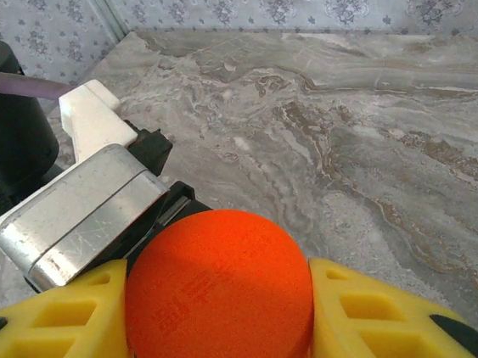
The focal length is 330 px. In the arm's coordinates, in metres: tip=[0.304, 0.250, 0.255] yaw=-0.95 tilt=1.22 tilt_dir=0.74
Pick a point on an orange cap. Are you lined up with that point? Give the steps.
Orange cap: at (220, 286)
Spot straight below the gripper: (216, 280)
Error right in the image ≈ 0.007 m
Error up in the image ≈ -0.009 m
Image right, in the arm's axes = (cos(yaw), sin(yaw)) = (cos(-0.95), sin(-0.95)) = (0.582, -0.813)
Image up, in the arm's axes = (-sin(yaw), cos(yaw)) = (0.813, 0.582)
Move = error right × image right + error up × image up = 0.007 × (0.582, -0.813) + (-0.009) × (0.813, 0.582) = (-0.003, -0.011) m
New position = tip + move = (0.304, 0.250) + (-0.003, -0.011) = (0.301, 0.239) m
Length of the move = √((-0.003)² + (-0.011)²) = 0.011 m
Lined up (within 0.02 m)? 0.011 < 0.02, so yes
